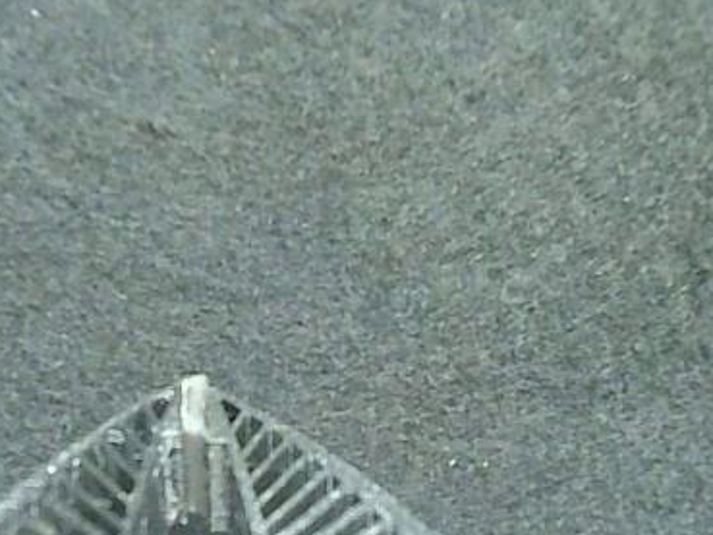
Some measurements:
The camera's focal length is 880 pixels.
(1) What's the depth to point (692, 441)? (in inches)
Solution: Roughly 5.9 in.
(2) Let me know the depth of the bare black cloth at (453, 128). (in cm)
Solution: Roughly 14.4 cm.
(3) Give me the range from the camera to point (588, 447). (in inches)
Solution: Roughly 5.8 in.
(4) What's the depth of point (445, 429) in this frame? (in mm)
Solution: Roughly 143 mm.
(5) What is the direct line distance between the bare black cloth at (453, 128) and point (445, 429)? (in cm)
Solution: Roughly 4.9 cm.
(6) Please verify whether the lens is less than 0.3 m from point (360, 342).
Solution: Yes.
